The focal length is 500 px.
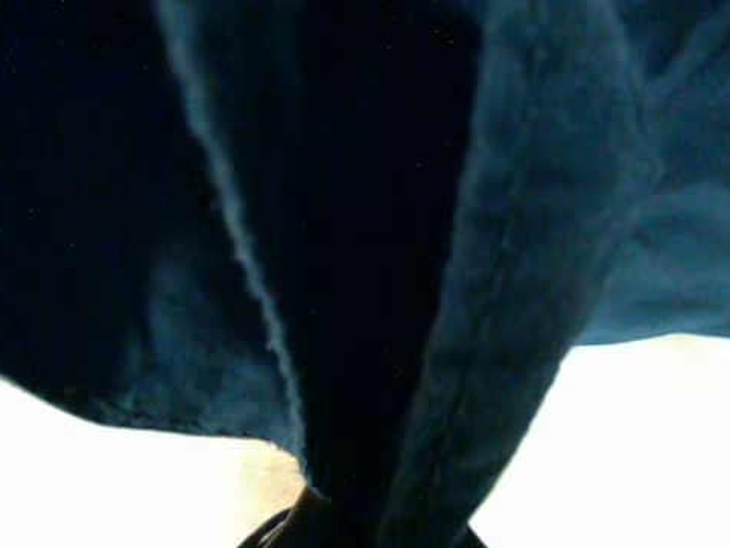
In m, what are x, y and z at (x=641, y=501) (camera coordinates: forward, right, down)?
(0.362, 0.208, 0.172)

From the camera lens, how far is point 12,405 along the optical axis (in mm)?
380

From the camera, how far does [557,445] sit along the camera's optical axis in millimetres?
352

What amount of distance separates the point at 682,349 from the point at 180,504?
39.2 centimetres

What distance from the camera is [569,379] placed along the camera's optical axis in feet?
1.094

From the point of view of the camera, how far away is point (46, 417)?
0.382 meters

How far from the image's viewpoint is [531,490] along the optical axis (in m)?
0.366

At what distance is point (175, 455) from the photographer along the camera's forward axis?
0.382 meters

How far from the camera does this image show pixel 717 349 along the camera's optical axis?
318 mm

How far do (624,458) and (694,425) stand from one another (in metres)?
0.053

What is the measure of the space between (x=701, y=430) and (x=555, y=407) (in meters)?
0.106

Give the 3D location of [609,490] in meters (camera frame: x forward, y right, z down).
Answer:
(0.361, 0.183, 0.163)

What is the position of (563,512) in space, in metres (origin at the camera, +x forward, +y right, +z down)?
(0.371, 0.152, 0.183)

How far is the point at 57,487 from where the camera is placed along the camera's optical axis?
40.4cm

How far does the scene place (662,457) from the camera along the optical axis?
1.140 feet

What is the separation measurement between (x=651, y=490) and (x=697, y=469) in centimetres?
3.6

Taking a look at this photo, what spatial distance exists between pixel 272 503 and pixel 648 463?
11.24 inches
